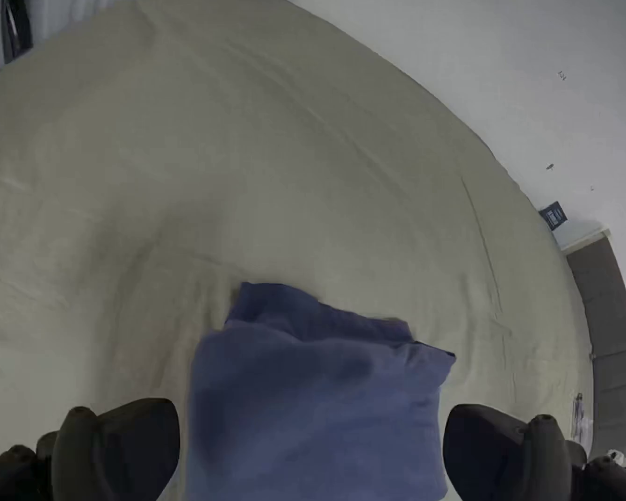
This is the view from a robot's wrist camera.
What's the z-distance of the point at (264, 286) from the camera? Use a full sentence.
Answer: Looking through the camera, the point at (264, 286) is about 19.6 centimeters away.
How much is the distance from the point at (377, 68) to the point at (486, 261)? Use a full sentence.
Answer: The point at (377, 68) and the point at (486, 261) sit about 56.7 centimeters from each other.
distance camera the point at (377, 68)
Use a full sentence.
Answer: The depth of the point at (377, 68) is 60.8 centimeters.
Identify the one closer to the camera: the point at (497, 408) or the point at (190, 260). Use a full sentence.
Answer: Between the point at (497, 408) and the point at (190, 260), the one more in the foreground is the point at (190, 260).
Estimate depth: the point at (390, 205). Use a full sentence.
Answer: Relative to the camera, the point at (390, 205) sits at a depth of 31.4 centimeters.
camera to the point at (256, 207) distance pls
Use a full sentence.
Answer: In camera coordinates, the point at (256, 207) has a depth of 22.8 centimeters.
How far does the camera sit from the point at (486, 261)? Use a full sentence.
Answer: The camera depth at the point at (486, 261) is 39.7 centimeters.
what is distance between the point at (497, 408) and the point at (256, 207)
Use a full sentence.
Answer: The point at (497, 408) and the point at (256, 207) are 41.3 centimeters apart.
